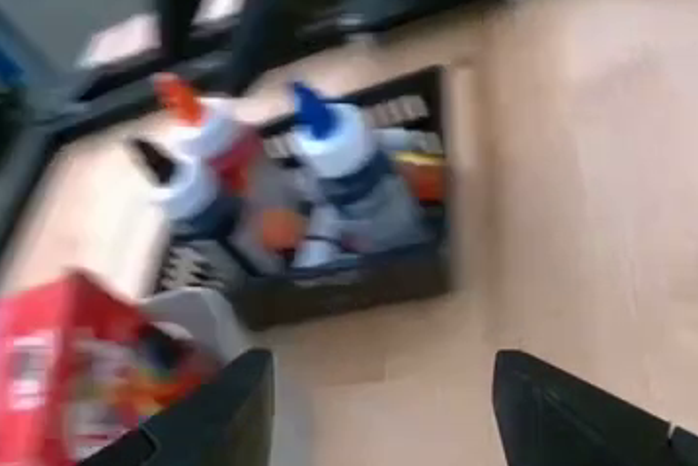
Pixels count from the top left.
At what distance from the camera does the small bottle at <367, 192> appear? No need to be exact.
255 millimetres
